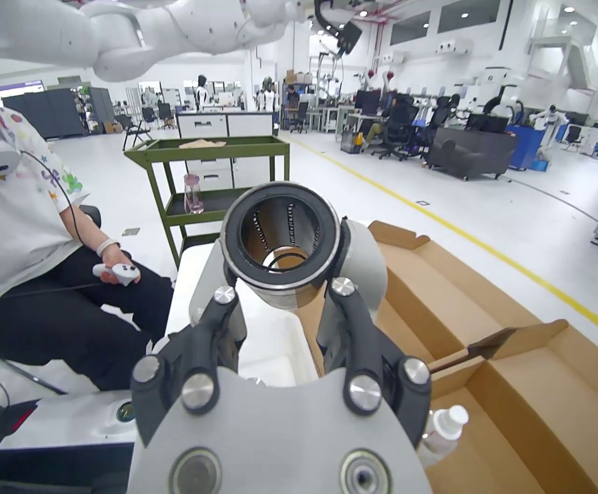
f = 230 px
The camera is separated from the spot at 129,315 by 682 millimeters.
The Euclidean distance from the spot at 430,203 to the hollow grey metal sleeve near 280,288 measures 2609 millimeters.
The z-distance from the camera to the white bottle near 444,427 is 184 millimeters.
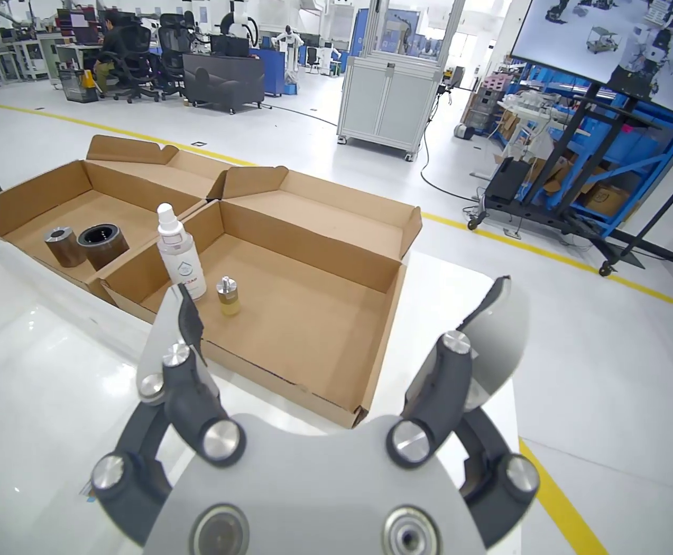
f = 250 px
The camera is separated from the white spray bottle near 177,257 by 292 millimeters.
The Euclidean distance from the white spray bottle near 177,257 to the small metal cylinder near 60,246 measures 209 millimeters.
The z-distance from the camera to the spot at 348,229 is 450 millimeters.
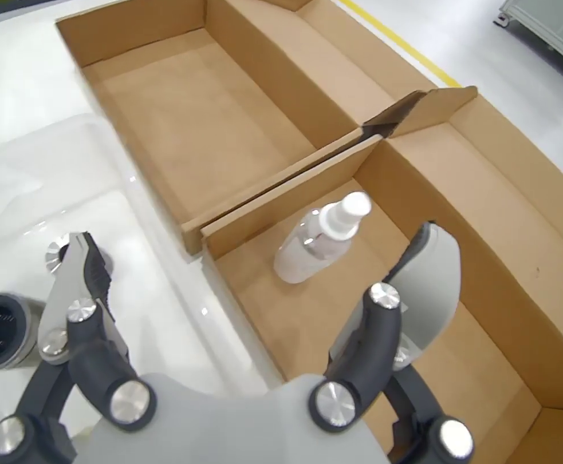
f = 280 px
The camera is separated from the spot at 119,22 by 308 millimeters.
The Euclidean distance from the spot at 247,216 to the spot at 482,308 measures 254 millimeters.
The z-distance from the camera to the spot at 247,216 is 233 millimeters.
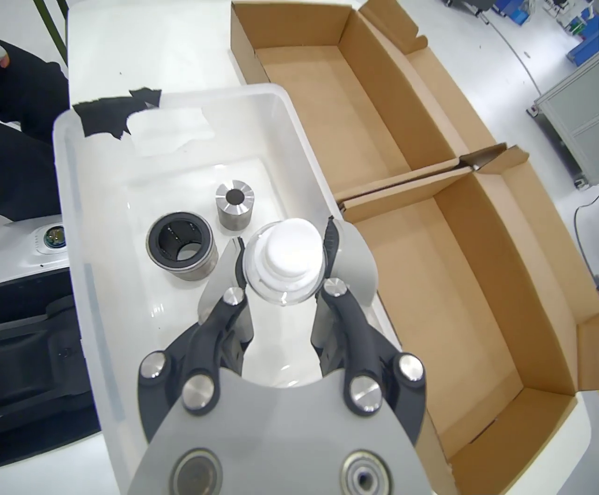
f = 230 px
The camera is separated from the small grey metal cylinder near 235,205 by 223 millimeters.
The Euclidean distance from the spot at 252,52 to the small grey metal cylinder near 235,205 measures 206 millimeters.
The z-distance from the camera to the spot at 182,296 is 232 millimeters.
